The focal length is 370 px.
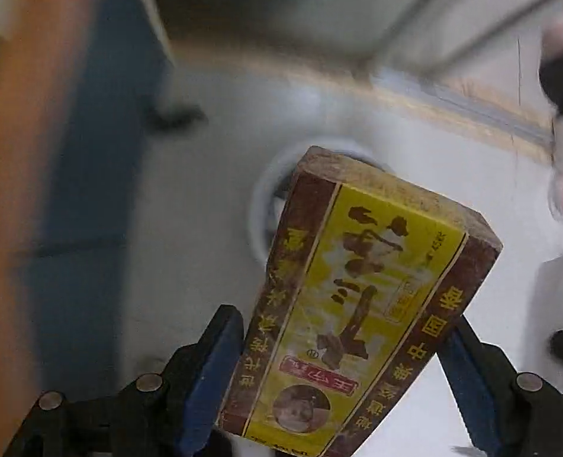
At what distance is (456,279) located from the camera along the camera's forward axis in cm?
8.9

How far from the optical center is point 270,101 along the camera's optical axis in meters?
0.774

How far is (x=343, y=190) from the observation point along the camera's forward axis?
0.086 meters

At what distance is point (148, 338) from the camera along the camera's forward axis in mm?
747

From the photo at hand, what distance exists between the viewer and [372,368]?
0.107 metres

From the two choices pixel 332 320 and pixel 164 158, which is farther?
pixel 164 158

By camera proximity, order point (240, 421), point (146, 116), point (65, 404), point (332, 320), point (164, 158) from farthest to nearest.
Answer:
point (164, 158), point (146, 116), point (240, 421), point (332, 320), point (65, 404)

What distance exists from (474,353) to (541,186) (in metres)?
1.082

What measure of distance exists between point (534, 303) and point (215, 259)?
36.07 inches

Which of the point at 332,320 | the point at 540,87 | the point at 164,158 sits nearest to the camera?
the point at 332,320

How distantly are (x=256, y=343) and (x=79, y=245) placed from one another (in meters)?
0.392

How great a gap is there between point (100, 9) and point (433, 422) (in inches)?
44.65

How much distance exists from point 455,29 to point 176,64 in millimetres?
598

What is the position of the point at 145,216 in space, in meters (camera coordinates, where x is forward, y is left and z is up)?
(0.741, 0.293, 0.023)

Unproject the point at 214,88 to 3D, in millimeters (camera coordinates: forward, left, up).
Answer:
(758, 156, 307)

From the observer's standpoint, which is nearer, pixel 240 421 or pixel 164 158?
pixel 240 421

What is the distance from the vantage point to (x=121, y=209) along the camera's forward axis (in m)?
0.577

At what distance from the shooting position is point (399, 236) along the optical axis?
0.289ft

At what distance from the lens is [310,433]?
0.127 meters

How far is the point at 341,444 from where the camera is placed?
12.5 cm

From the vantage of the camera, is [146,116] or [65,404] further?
[146,116]

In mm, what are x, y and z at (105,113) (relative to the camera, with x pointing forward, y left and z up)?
(411, 231, 142)

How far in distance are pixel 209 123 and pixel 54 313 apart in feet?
1.734
